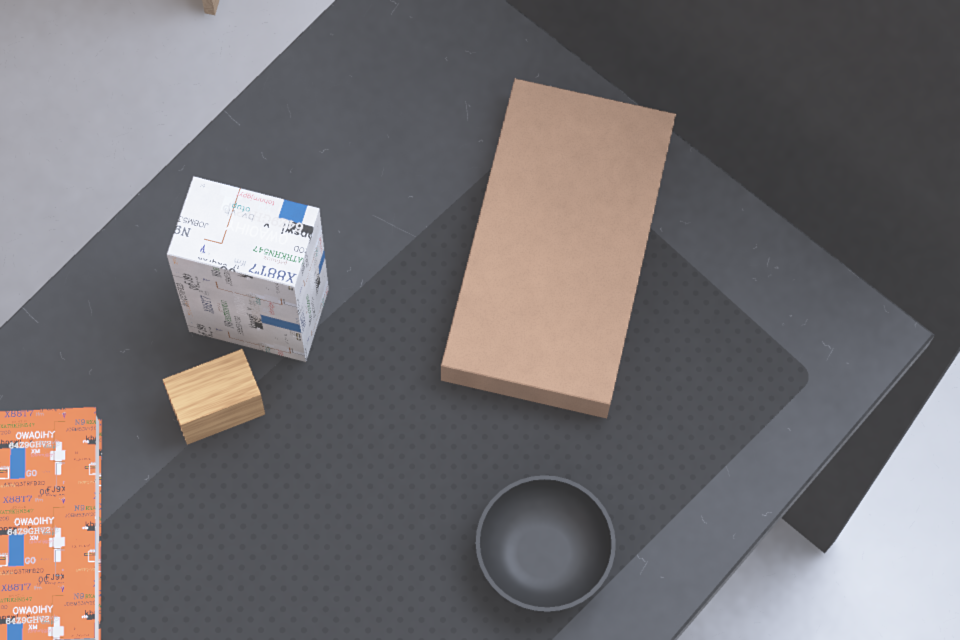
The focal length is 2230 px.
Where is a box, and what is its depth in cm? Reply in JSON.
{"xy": [558, 248], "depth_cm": 172.7}
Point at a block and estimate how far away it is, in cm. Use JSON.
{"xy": [214, 396], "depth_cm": 166.5}
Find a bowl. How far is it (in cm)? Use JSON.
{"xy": [545, 543], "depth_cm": 167.6}
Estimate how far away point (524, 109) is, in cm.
176.8
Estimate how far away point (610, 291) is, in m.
1.715
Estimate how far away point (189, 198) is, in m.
1.599
